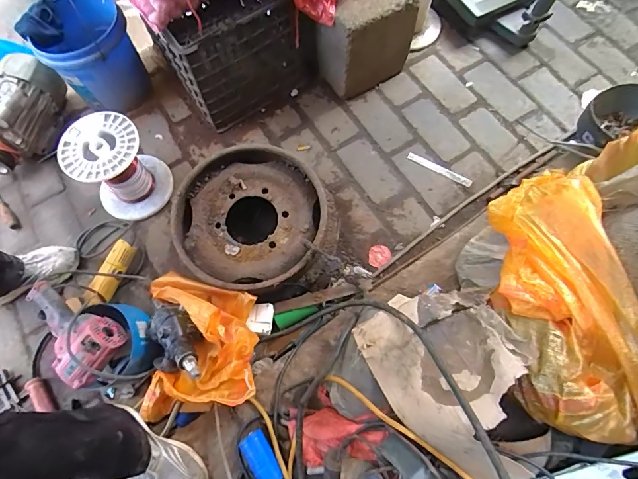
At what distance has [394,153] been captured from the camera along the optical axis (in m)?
1.222

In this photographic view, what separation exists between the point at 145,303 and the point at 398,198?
31.51 inches

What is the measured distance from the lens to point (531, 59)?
1.328 metres

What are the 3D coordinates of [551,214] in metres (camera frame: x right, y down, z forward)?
(0.425, -0.046, 0.738)

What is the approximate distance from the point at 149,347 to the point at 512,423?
79.1cm

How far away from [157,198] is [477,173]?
3.191 feet

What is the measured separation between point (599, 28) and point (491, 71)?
412 mm

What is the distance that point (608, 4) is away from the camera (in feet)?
4.532

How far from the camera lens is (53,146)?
4.107ft

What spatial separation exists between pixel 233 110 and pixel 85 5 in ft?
1.811

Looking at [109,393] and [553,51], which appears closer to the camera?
[109,393]

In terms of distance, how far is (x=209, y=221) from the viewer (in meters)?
1.009

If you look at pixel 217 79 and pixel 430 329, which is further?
pixel 217 79

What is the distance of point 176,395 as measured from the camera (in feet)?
2.700

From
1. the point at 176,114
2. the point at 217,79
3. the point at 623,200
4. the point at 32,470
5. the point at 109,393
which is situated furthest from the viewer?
the point at 176,114

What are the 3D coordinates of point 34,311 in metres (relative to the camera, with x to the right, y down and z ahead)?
(-0.807, 0.203, 1.046)

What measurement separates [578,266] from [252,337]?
24.74 inches

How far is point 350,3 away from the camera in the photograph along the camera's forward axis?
1070 mm

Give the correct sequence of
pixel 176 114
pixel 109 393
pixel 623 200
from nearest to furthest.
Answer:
pixel 623 200 < pixel 109 393 < pixel 176 114

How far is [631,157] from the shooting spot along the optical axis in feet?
2.624

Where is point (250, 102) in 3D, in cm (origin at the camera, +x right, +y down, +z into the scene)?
(-23.2, -46.0, 128.5)

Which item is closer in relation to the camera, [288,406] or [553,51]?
[288,406]

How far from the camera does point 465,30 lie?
1357mm
